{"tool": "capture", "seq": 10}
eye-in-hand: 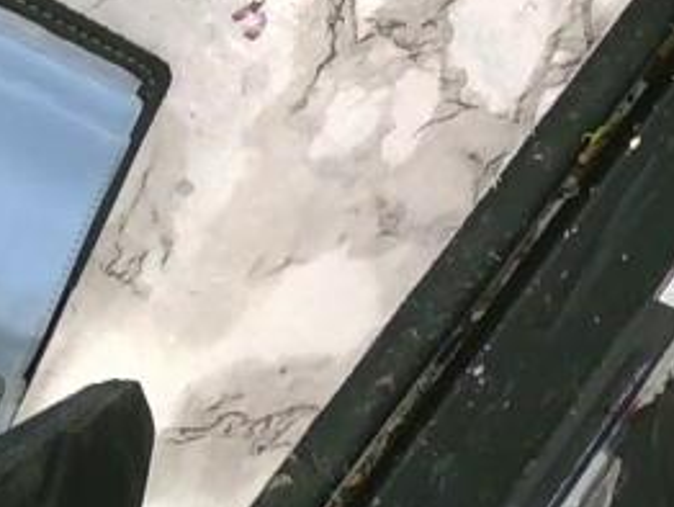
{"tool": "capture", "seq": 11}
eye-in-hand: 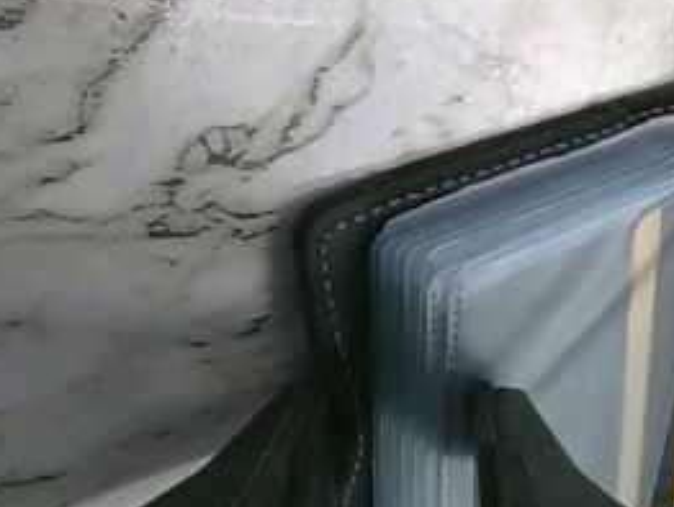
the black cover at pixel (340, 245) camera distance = 13.5 centimetres.
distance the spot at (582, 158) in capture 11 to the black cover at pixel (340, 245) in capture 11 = 4.1 centimetres.
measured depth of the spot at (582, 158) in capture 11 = 14.9 centimetres.
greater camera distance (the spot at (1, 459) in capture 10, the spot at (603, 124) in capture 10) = The spot at (603, 124) in capture 10.
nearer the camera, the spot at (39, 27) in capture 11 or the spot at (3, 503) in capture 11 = The spot at (39, 27) in capture 11.
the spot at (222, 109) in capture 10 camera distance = 25.5 centimetres.
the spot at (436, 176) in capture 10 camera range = 28.5 centimetres.
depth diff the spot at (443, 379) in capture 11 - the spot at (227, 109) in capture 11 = 2.1 centimetres.
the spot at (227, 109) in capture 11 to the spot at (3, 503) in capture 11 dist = 5.9 centimetres.
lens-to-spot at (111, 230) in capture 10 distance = 24.9 centimetres.
